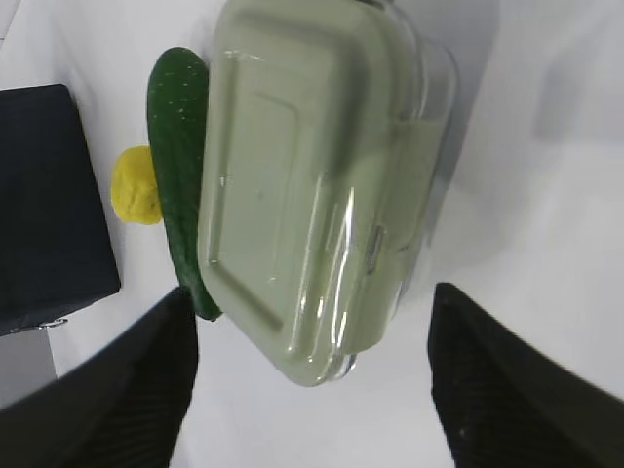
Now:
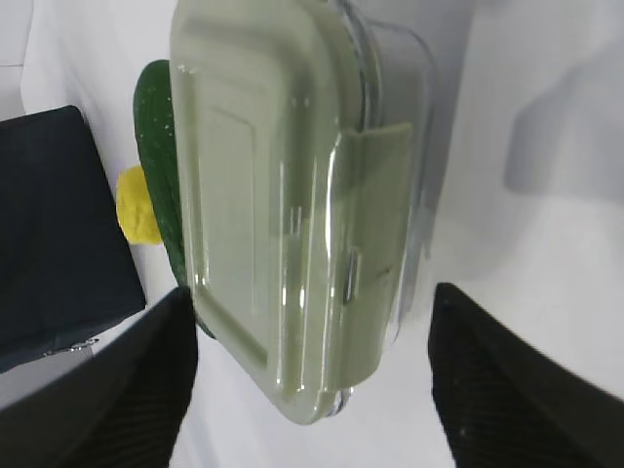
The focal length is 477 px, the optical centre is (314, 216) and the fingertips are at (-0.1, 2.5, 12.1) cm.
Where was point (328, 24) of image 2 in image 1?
[387, 27]
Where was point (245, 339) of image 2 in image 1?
[257, 309]
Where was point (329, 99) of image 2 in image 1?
[381, 92]
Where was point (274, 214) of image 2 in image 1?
[310, 191]
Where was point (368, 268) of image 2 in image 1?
[390, 244]
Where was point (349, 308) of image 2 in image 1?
[370, 278]
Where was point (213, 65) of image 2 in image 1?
[263, 54]
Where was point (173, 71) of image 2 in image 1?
[216, 56]
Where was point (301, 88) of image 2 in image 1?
[358, 80]
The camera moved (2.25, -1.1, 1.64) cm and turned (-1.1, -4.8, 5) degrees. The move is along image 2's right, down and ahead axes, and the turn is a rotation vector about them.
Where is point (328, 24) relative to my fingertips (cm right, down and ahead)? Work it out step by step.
Same point in image 1: (387, 27)
Lens distortion: small
Without the rotation = (387, 27) rotated by (1.1, 4.8, -5) degrees = (412, 6)
Disparity in x = 412 - 328 = 84 px
Pixels from centre = 412 - 314 = 98 px
Depth = (focal length * move right - pixels from centre * move ahead) / disparity = (477 * 2.25 - 98 * 1.64) / 84 = (1073.25 - 160.72) / 84 = 912.53 / 84 = 10.9 cm
Right of the camera = (x - centre x) * depth / focal length = (328 - 314) * 10.9 / 477 = 0.3 cm
Down from the camera = (y - centre y) * depth / focal length = (24 - 216) * 10.9 / 477 = -4.4 cm
From the fingertips = (right, down, depth) - fingertips = (0.3, -4.4, 10.9) - (-0.1, 2.5, 12.1) = (0.4, -6.9, -1.2) cm
Between the fingers? no
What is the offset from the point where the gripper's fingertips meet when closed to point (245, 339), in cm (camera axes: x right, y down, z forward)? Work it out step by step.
Same point in image 1: (257, 309)
Lens distortion: small
Without the rotation = (257, 309) rotated by (1.1, 4.8, -5) degrees = (305, 302)
Disparity in x = 305 - 245 = 60 px
Pixels from centre = 305 - 314 = -9 px
Depth = (focal length * move right - pixels from centre * move ahead) / disparity = (477 * 2.25 - (-9) * 1.64) / 60 = (1073.25 - (-14.76)) / 60 = 1088.01 / 60 = 18.1 cm
Right of the camera = (x - centre x) * depth / focal length = (245 - 314) * 18.1 / 477 = -2.6 cm
Down from the camera = (y - centre y) * depth / focal length = (339 - 216) * 18.1 / 477 = 4.7 cm
From the fingertips = (right, down, depth) - fingertips = (-2.6, 4.7, 18.1) - (-0.1, 2.5, 12.1) = (-2.5, 2.2, 6.0) cm
Between the fingers? no
